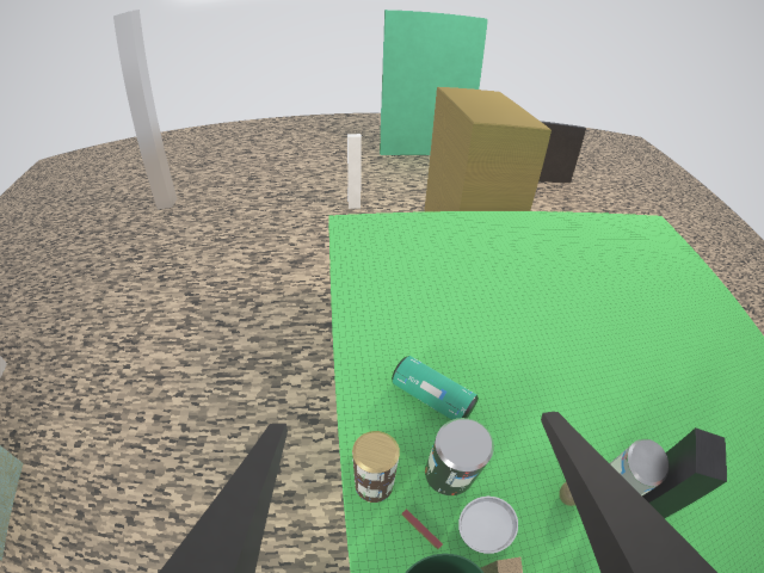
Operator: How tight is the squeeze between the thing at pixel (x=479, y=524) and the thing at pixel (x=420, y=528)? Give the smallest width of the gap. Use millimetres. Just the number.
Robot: 26
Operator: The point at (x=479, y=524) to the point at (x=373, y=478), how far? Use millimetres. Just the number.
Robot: 187
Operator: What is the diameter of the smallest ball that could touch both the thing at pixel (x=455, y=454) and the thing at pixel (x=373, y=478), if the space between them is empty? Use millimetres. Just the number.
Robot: 47
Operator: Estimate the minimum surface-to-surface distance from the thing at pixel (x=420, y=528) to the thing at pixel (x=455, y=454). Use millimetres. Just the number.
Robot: 49
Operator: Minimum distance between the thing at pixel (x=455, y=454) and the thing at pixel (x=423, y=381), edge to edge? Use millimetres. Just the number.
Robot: 37
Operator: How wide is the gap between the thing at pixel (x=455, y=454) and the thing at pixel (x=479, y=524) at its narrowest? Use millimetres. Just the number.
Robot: 18
